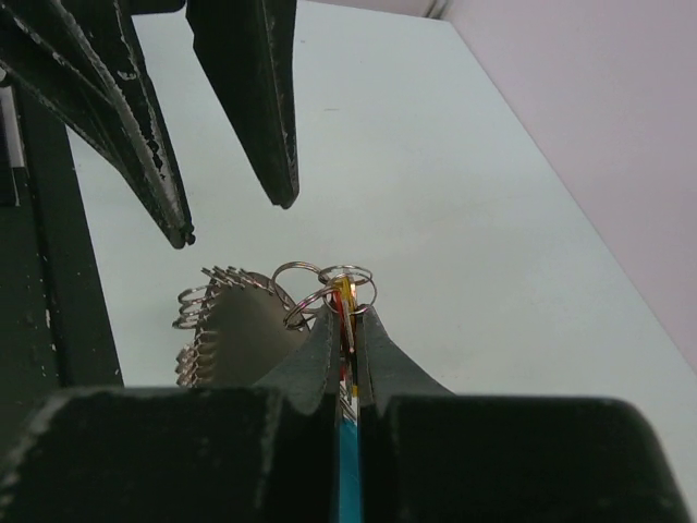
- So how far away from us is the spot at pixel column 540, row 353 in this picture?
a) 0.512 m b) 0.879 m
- a
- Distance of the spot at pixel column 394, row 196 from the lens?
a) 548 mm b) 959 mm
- a
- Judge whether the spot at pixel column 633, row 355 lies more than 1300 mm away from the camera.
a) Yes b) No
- b
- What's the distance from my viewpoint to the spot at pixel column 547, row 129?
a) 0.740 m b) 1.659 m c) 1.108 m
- a
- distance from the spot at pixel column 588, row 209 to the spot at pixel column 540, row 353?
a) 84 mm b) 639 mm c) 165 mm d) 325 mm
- d
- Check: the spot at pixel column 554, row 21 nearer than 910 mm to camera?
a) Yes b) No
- a
